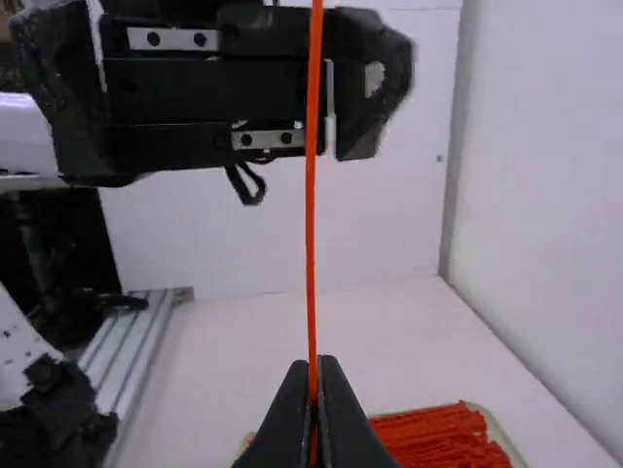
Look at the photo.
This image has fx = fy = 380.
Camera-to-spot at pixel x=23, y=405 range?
The spot at pixel x=23, y=405 has a depth from the camera of 14.4 inches.
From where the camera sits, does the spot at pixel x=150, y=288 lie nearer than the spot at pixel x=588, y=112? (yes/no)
no
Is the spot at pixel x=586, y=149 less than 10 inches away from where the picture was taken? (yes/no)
no
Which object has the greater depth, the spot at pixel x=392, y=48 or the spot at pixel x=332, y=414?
Of the spot at pixel x=392, y=48 and the spot at pixel x=332, y=414, the one with the larger depth is the spot at pixel x=392, y=48.
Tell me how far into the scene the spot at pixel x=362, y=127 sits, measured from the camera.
The z-distance from the camera to the spot at pixel x=362, y=127 is 5.9 inches.
